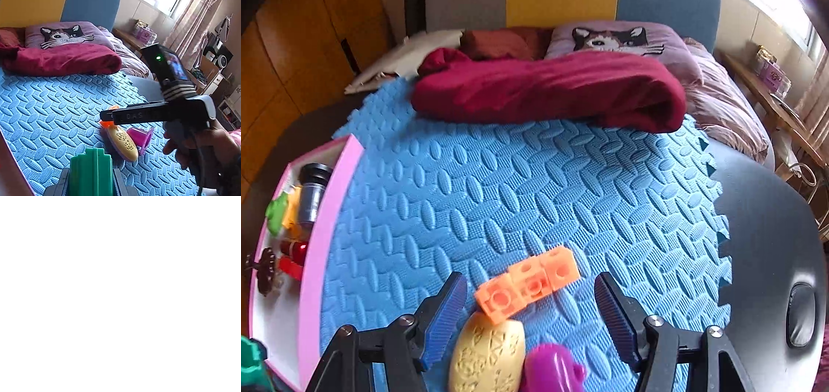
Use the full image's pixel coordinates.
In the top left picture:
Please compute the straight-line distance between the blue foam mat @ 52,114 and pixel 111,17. Straight line: 97.1 cm.
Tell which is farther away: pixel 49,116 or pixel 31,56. That would be pixel 31,56.
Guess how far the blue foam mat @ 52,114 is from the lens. It's 26.6 cm away.
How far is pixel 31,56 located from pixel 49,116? They're about 16.0 cm apart.
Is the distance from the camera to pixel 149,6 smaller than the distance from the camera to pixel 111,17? no
